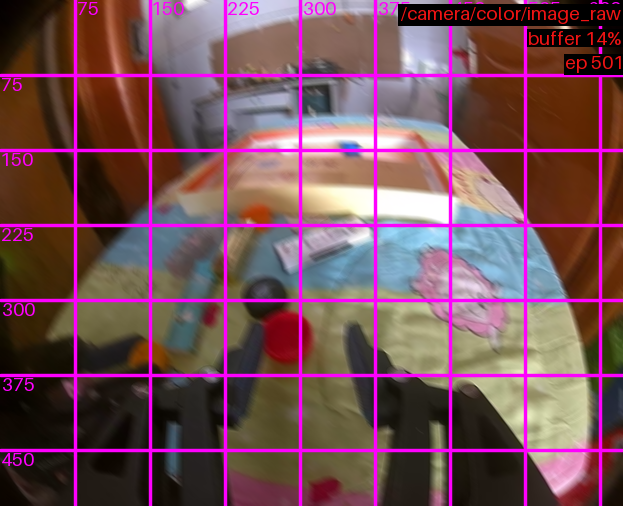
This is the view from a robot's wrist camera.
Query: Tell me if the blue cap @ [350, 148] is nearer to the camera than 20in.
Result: Yes
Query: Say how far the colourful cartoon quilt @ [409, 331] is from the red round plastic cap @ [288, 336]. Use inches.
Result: About 3in
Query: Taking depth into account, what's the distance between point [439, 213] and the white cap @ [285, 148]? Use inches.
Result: About 11in
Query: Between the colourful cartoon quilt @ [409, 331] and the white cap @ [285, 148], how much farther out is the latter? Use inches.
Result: About 9in
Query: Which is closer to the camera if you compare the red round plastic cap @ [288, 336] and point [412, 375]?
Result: Point [412, 375]
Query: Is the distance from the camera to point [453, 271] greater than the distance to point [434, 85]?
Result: No
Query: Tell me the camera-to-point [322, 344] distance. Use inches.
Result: About 5in
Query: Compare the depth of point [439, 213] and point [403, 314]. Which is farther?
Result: Point [439, 213]
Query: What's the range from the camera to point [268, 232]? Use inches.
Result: About 9in
